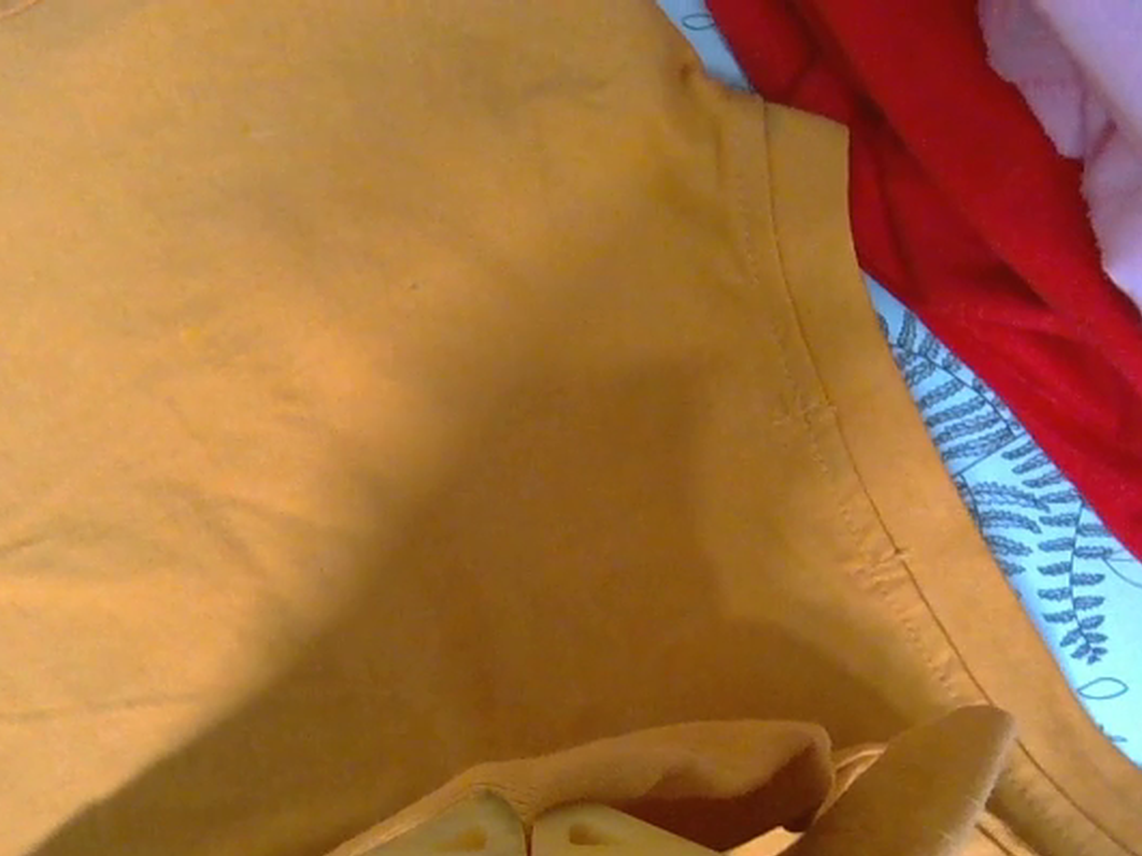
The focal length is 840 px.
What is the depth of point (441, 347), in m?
0.202
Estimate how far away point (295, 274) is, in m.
0.209
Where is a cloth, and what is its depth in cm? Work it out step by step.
Pixel: (951, 155)
Endpoints: (926, 322), (1088, 220)
Size in the image = sqrt((1088 - 926)^2 + (322 - 220)^2) = 191 px
Physical size ≈ 3.5 cm
Distance from the camera = focal length * physical size / size in the image = 840 * 3.5 / 191 = 15.4 cm
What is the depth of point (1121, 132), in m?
0.127
